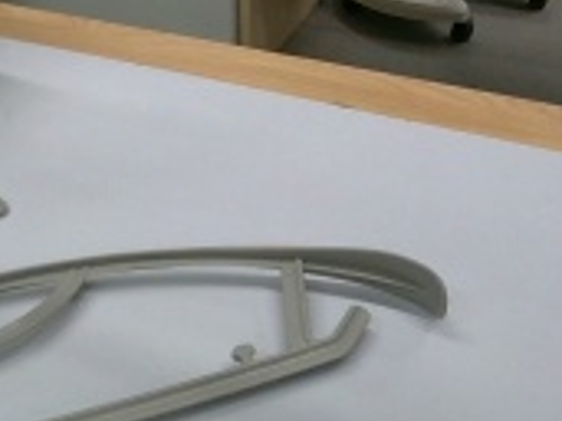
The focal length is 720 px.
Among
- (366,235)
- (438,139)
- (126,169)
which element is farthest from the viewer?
(438,139)

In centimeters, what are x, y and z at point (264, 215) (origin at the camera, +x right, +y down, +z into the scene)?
(-1.0, 0.3, 39.0)

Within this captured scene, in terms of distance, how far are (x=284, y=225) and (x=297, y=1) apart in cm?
163.4

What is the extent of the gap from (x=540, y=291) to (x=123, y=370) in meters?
0.200

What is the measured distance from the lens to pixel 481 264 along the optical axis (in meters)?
0.367

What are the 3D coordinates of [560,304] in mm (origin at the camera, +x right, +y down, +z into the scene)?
(130, 44, 348)

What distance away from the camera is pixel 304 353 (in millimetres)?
306

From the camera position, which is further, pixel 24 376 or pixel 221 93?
pixel 221 93

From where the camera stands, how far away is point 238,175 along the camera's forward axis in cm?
41.7

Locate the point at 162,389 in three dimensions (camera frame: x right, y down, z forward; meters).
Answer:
(-0.049, 0.073, 0.289)

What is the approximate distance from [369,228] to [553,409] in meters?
0.127

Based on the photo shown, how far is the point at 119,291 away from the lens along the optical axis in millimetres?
341

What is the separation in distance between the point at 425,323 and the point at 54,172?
0.229m

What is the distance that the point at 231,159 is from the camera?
1.414 ft

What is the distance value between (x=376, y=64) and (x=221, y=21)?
0.431 meters

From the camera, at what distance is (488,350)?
1.060ft

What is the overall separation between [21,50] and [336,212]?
0.976 feet

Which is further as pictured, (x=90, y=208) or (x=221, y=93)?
(x=221, y=93)

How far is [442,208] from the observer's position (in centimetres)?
40.0

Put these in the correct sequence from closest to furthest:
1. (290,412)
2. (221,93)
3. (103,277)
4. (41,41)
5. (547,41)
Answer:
(290,412), (103,277), (221,93), (41,41), (547,41)

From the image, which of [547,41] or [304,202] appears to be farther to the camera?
[547,41]

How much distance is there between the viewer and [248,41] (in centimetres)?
166.8

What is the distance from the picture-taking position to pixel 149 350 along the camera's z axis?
314mm
